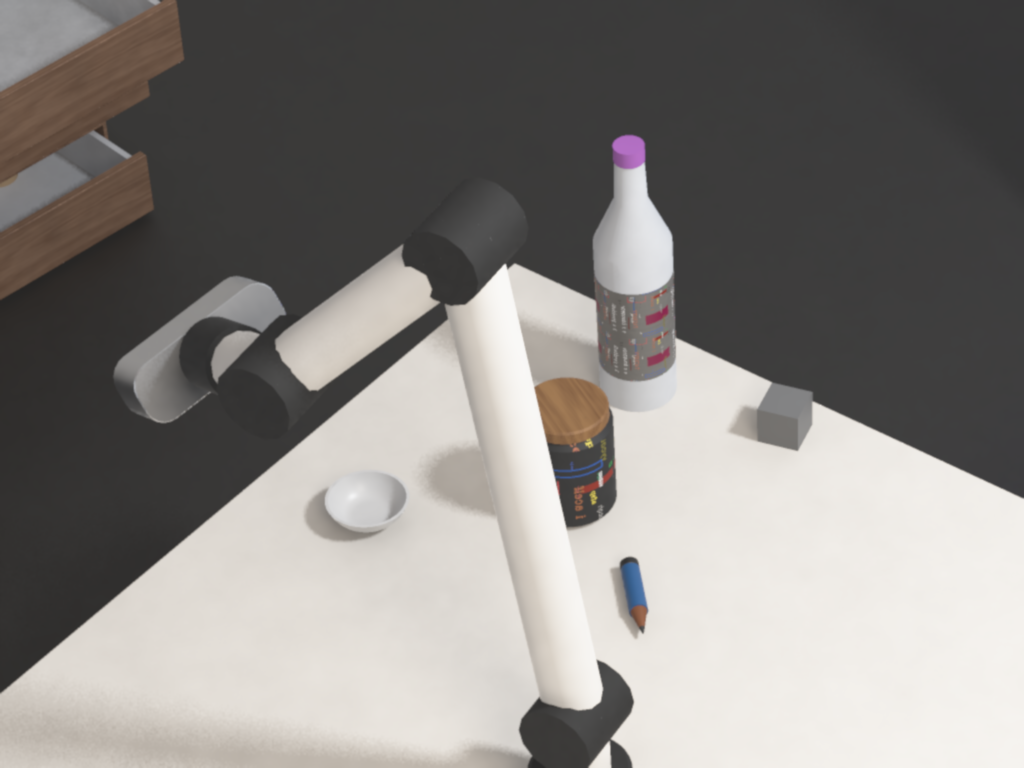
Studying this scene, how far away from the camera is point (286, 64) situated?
537.7 centimetres

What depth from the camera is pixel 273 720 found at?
3590mm

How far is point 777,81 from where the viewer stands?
529.0 centimetres

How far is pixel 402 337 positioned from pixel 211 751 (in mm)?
1426

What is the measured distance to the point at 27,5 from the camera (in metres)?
4.99

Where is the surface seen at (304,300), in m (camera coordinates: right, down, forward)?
(-0.262, -0.105, 4.994)

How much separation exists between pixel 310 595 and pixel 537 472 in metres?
0.52

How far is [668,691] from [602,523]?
23.4cm

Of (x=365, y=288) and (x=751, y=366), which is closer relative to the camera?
(x=365, y=288)

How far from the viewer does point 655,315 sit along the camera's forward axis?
3809mm

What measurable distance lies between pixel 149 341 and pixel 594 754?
522mm

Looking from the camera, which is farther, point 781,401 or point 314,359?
point 781,401

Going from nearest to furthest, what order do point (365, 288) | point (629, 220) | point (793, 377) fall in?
point (365, 288), point (629, 220), point (793, 377)

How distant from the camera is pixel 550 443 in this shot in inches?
145.49

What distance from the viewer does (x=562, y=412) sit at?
3705 millimetres

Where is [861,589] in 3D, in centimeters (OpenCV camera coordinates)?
(32.5, 19.1, 367.9)

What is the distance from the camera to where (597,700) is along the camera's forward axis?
3.41m

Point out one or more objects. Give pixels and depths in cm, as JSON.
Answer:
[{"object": "block", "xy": [784, 416], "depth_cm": 380.6}, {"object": "bottle", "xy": [634, 291], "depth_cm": 378.3}]
